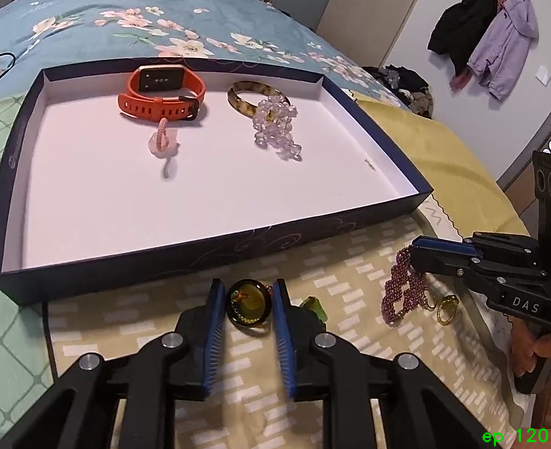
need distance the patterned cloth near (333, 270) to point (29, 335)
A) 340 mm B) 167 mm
B)
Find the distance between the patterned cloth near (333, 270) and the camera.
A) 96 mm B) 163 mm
B)
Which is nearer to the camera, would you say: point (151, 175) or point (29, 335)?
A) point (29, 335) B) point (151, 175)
A)
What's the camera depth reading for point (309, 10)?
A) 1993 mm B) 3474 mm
A)
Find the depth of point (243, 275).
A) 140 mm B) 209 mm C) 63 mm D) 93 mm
A)
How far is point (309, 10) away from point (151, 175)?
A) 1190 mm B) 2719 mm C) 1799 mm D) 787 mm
B)
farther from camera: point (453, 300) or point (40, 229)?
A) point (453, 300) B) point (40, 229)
A)
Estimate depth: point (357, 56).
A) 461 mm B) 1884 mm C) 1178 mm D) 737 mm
B)
